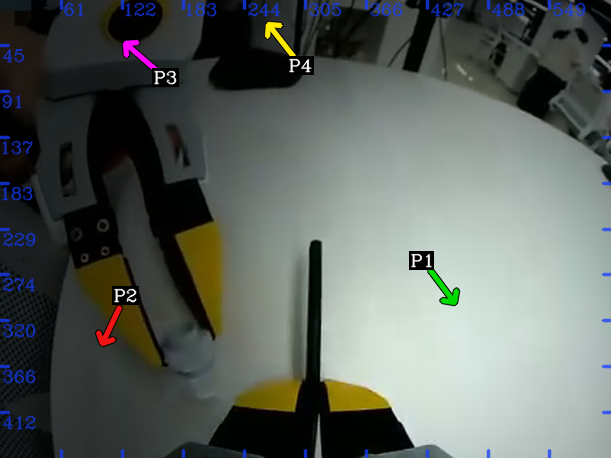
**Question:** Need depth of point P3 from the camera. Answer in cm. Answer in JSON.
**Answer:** {"estimate_cm": 7.7}

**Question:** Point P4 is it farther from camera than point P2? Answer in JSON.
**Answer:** {"estimate": true}

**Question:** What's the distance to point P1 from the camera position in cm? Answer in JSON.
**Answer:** {"estimate_cm": 15.0}

